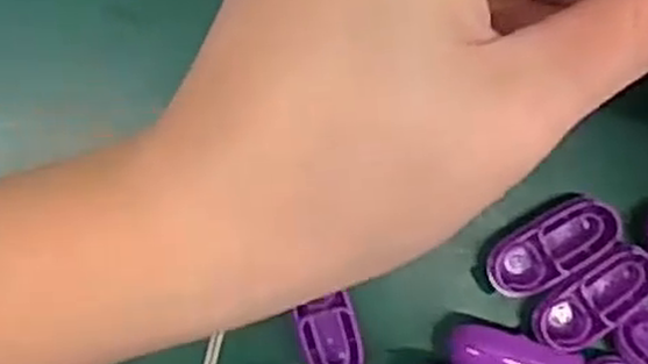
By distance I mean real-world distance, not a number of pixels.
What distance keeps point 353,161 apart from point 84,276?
5.5 centimetres

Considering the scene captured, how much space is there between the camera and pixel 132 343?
0.154 metres

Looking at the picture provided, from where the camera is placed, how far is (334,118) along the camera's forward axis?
0.142m

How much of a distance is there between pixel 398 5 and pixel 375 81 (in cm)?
1.3

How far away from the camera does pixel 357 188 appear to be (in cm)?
14.5

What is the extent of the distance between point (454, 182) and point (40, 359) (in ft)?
0.272

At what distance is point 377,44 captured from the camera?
5.50 inches

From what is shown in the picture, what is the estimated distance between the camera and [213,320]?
15.4 centimetres

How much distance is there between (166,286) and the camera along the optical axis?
0.151m

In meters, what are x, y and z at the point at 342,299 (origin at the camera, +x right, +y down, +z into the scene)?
(0.004, 0.030, 0.221)

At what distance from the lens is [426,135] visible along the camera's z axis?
14.5 centimetres

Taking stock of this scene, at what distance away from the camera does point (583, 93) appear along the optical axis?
15.6 centimetres

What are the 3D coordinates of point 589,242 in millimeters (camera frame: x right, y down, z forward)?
(66, 15, 229)

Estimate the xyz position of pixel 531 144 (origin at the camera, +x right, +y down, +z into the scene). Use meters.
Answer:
(0.034, -0.006, 0.151)

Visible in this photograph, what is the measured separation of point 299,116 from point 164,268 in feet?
0.122

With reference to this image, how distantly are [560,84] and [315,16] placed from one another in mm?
45

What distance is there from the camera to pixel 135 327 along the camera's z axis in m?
0.154
